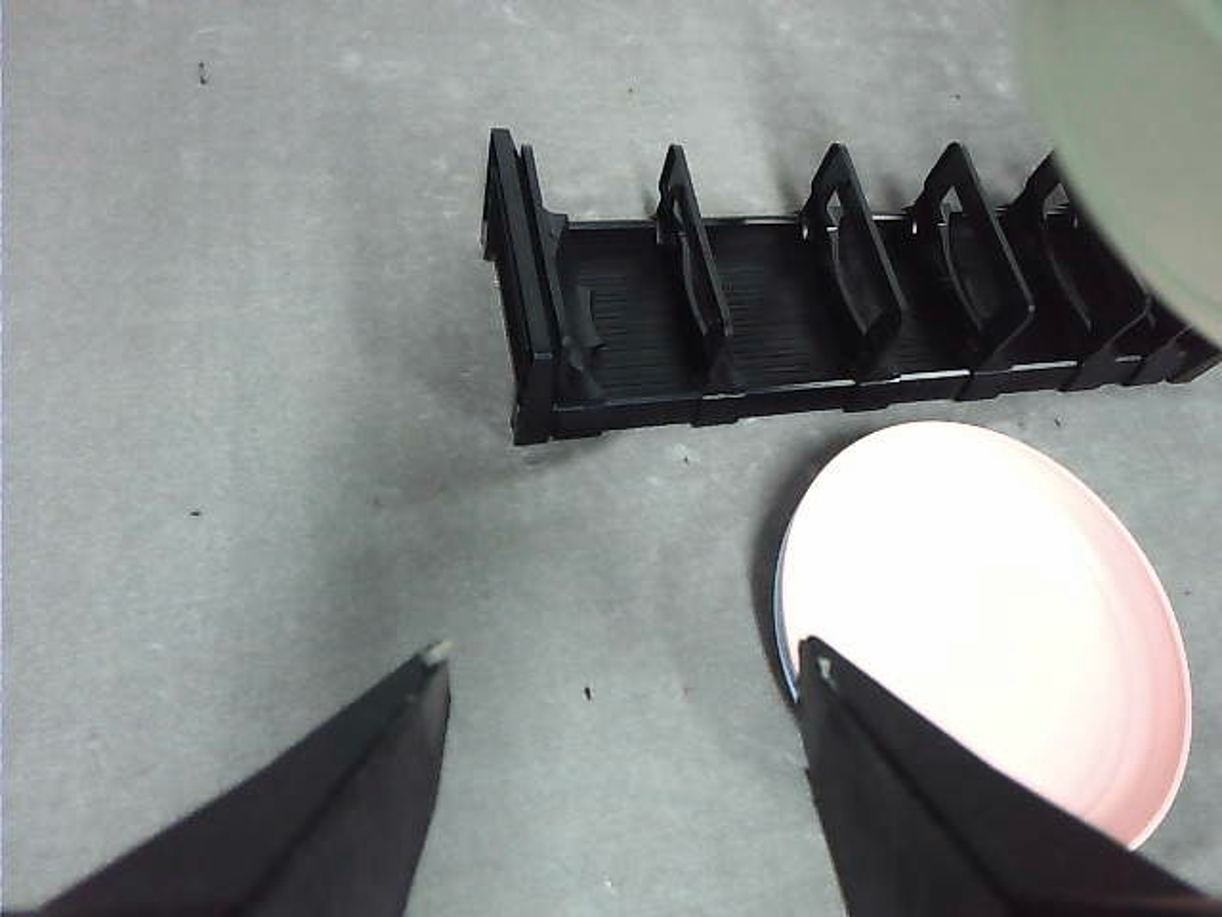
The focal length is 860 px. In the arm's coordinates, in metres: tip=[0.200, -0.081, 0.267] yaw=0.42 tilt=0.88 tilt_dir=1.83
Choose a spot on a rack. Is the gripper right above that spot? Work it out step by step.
Rack: at (804, 306)
Going straight down, the gripper lands at: (508, 847)
Offset right in the picture ≈ 0.137 m
Offset up in the picture ≈ 0.263 m
Picture right, in the arm's axes = (cos(yaw), sin(yaw)) = (cos(0.42), sin(0.42)) = (0.913, 0.408)
Picture up, in the arm's axes = (-sin(yaw), cos(yaw)) = (-0.408, 0.913)
Move = offset right × picture right + offset up × picture up = 0.137 × (0.913, 0.408) + 0.263 × (-0.408, 0.913) = (0.018, 0.296) m
Goal = tip + move = (0.200, -0.081) + (0.018, 0.296) = (0.218, 0.215) m
Length of the move = √(0.018² + 0.296²) = 0.297 m
Lined up (within 0.02 m)? 0.297 ≥ 0.02, so no
